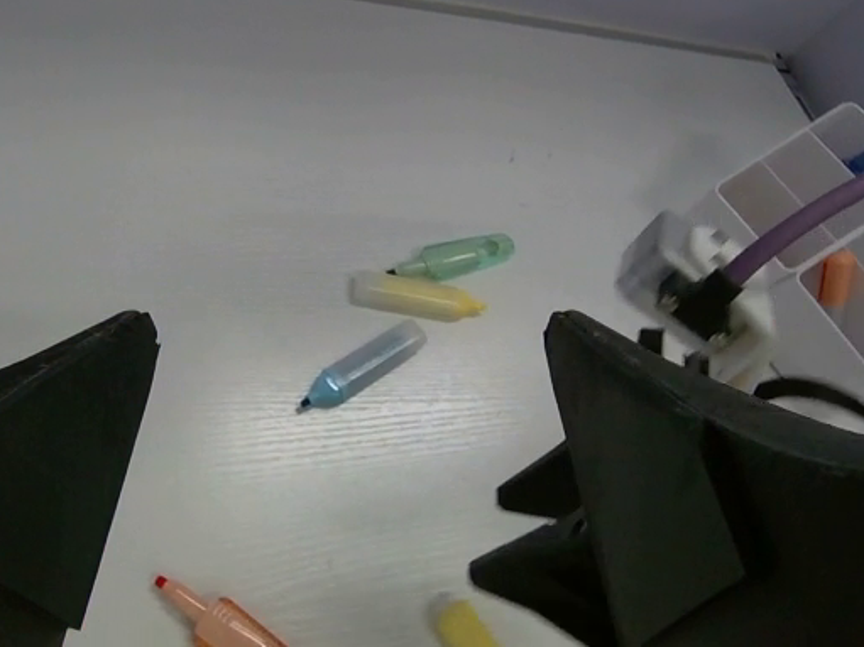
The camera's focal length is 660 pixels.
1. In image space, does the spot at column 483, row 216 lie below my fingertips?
No.
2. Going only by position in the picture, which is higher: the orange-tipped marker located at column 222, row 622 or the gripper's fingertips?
The gripper's fingertips.
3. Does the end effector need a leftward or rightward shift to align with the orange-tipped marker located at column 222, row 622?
left
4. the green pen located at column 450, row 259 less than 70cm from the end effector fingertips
Yes.
